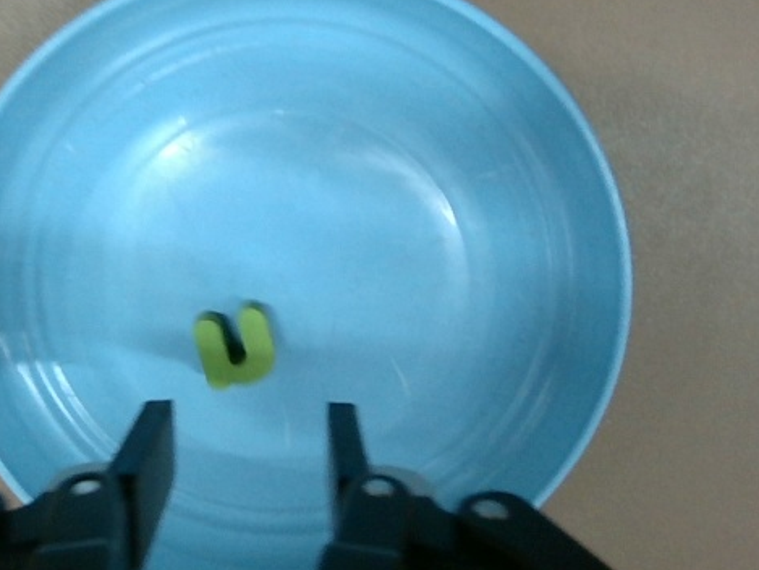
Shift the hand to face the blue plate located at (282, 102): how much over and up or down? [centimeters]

Right: 0.9 cm and up: 9.5 cm.

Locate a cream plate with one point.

Not in this picture.

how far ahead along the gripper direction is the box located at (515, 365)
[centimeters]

Can't see any box.

